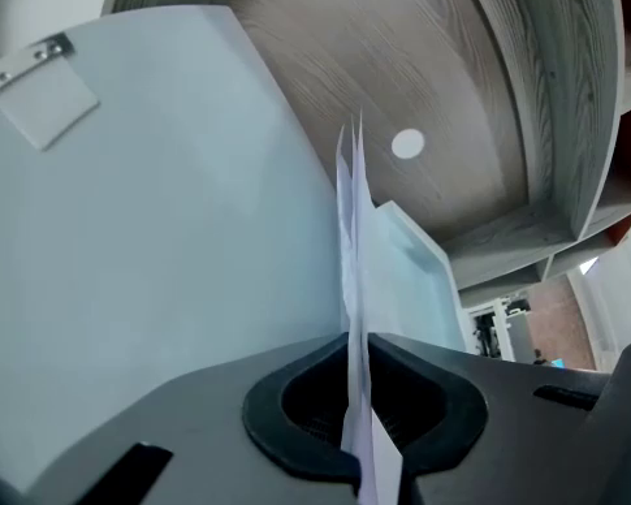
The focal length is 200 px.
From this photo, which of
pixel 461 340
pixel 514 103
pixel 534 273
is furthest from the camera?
pixel 534 273

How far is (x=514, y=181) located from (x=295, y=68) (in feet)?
1.350

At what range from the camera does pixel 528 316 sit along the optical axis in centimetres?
131.1

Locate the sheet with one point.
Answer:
[353, 284]

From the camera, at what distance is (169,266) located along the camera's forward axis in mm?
80

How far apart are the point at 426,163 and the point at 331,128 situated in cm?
15.7

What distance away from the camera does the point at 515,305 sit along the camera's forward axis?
1611 millimetres

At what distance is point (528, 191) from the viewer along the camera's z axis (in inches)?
9.45

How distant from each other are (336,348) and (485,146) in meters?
0.342

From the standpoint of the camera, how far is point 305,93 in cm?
19.7

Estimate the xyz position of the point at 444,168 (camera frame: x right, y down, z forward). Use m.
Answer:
(0.206, -0.137, 0.258)

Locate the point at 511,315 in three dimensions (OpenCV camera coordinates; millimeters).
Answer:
(2115, 760, 1475)

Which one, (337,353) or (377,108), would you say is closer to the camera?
(337,353)

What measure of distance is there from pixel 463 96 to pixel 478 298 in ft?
1.985

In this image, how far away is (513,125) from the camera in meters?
0.160

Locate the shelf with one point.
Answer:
(480, 61)

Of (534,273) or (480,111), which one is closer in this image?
(480,111)

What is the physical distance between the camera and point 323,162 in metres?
0.281

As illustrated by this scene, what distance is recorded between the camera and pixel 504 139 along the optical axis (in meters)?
0.185
